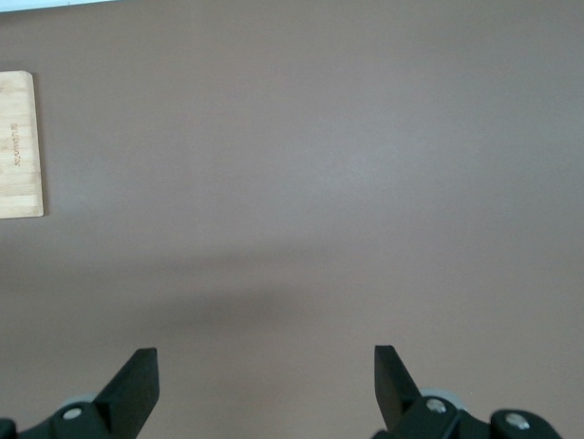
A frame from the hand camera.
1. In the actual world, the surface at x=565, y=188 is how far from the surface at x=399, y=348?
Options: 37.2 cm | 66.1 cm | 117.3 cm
37.2 cm
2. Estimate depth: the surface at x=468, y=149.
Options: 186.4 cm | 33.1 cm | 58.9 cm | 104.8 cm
58.9 cm
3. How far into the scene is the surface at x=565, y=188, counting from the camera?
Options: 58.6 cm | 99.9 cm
58.6 cm
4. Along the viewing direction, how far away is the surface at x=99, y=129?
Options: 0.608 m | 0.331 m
0.608 m
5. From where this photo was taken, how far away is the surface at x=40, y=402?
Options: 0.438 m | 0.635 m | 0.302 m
0.635 m
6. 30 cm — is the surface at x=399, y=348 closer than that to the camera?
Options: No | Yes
No
